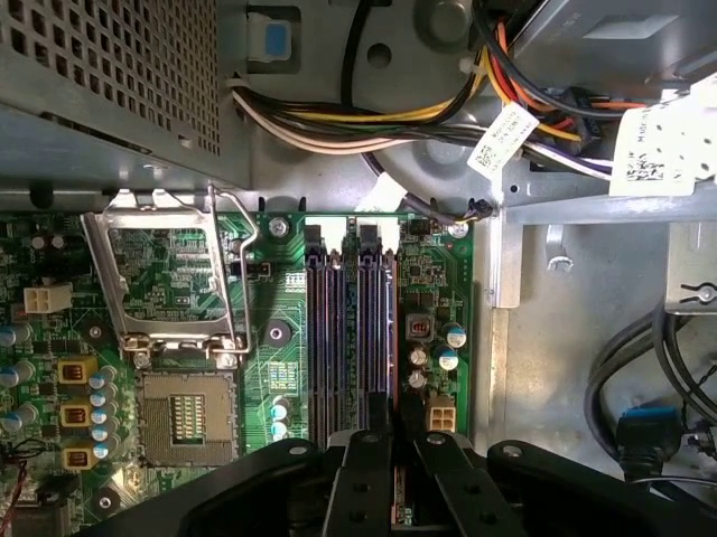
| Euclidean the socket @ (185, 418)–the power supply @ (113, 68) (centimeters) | 15 |
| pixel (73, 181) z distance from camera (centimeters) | 15 |
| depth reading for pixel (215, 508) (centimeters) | 8 |
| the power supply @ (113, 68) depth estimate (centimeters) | 8 |
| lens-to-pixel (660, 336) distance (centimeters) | 17 |
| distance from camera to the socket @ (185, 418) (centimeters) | 19 |
